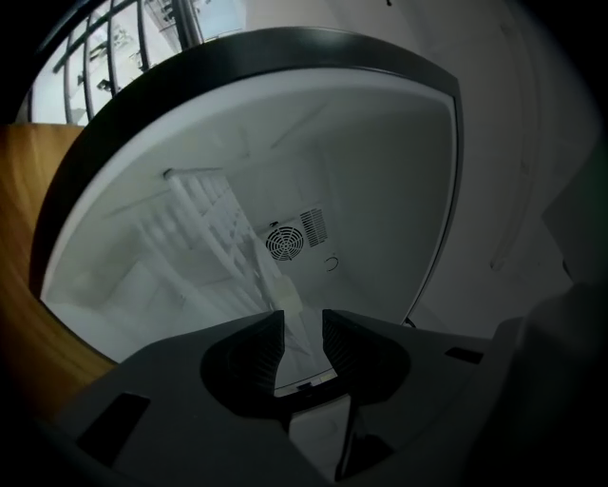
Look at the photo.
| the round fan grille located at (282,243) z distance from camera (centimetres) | 28.6 |
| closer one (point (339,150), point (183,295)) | point (339,150) |
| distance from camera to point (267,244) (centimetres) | 27.7 |
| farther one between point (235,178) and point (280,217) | point (280,217) |
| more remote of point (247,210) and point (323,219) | point (323,219) |
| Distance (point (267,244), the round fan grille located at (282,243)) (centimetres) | 3.0 |
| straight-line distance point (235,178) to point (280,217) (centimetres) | 10.3 |
